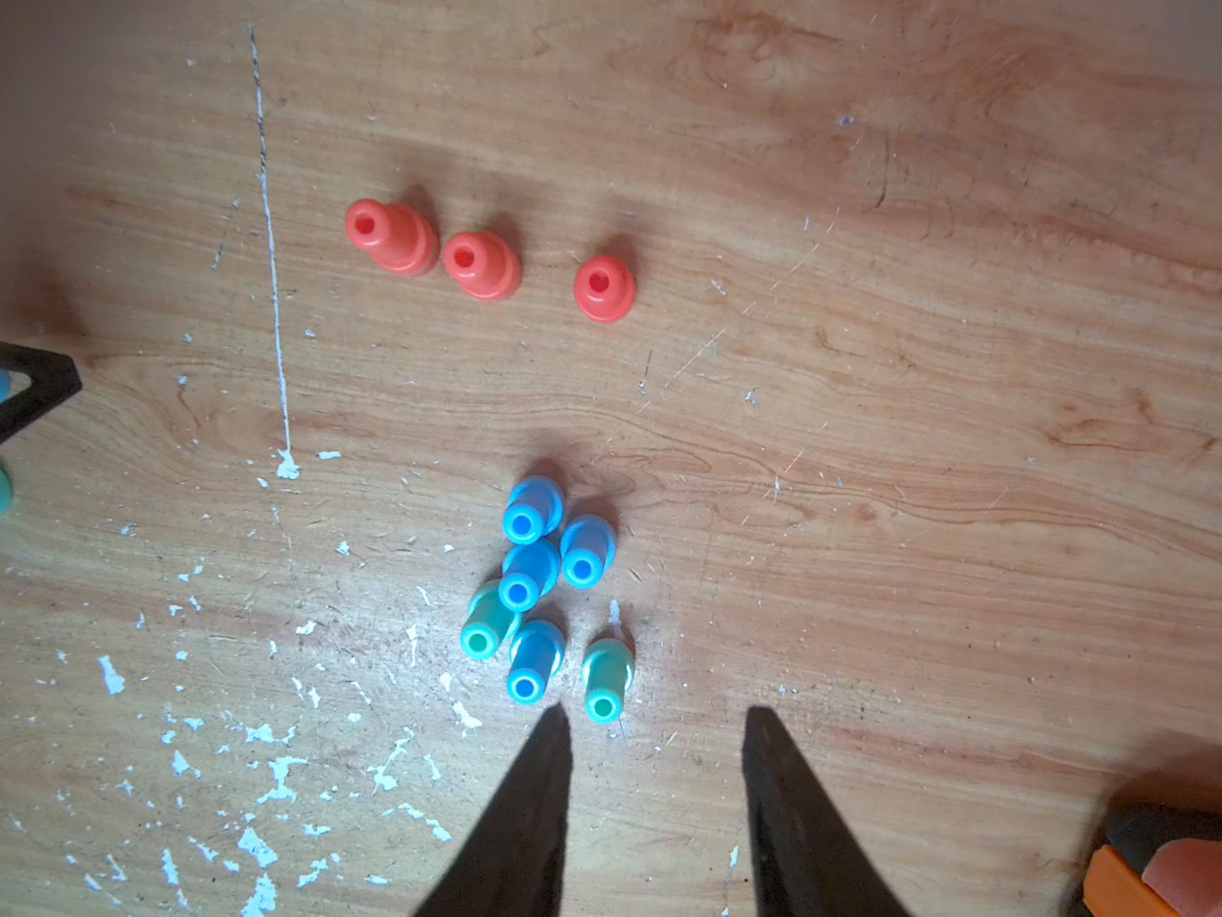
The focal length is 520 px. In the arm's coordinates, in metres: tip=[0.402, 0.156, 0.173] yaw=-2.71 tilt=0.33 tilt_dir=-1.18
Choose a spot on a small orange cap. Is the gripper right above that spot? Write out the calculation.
Small orange cap: pixel (606, 281)
Where the gripper would land: (658, 513)
Offset right in the picture ~ -0.021 m
Offset up in the picture ~ 0.097 m
Picture right, in the arm's axes = (cos(yaw), sin(yaw)) = (cos(-2.71), sin(-2.71)) = (-0.908, -0.418)
Picture up, in the arm's axes = (-sin(yaw), cos(yaw)) = (0.418, -0.908)
Move = offset right * picture right + offset up * picture up = -0.021 * (-0.908, -0.418) + 0.097 * (0.418, -0.908) = (0.060, -0.079) m
Target = tip + move = (0.402, 0.156) + (0.060, -0.079) = (0.462, 0.077) m
Length of the move = sqrt(0.060**2 + (-0.079)**2) = 0.099 m
Lined up (within 0.02 m)? 0.099 >= 0.02, so no
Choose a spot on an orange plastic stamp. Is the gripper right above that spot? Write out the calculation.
Orange plastic stamp: pixel (387, 231)
Where the gripper would land: (658, 513)
Offset right in the picture ~ -0.104 m
Offset up in the picture ~ 0.112 m
Picture right, in the arm's axes = (cos(yaw), sin(yaw)) = (cos(-2.71), sin(-2.71)) = (-0.908, -0.418)
Picture up, in the arm's axes = (-sin(yaw), cos(yaw)) = (0.418, -0.908)
Move = offset right * picture right + offset up * picture up = -0.104 * (-0.908, -0.418) + 0.112 * (0.418, -0.908) = (0.141, -0.058) m
Target = tip + move = (0.402, 0.156) + (0.141, -0.058) = (0.543, 0.098) m
Length of the move = sqrt(0.141**2 + (-0.058)**2) = 0.152 m
Lined up (within 0.02 m)? 0.152 >= 0.02, so no
